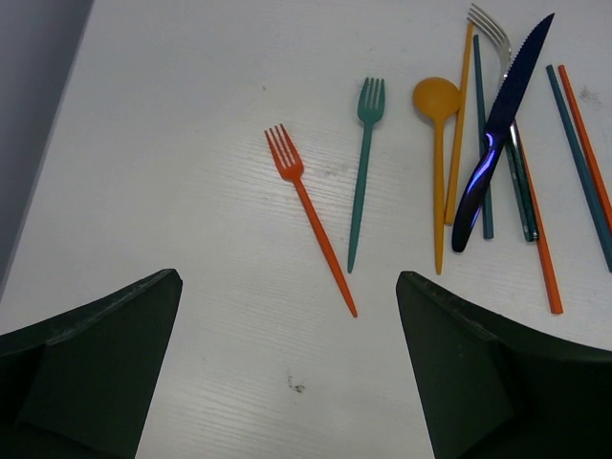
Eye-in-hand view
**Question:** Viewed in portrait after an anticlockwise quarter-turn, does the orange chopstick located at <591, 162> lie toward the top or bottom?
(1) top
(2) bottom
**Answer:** (1)

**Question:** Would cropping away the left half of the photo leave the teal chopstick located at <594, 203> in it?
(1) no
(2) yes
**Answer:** (2)

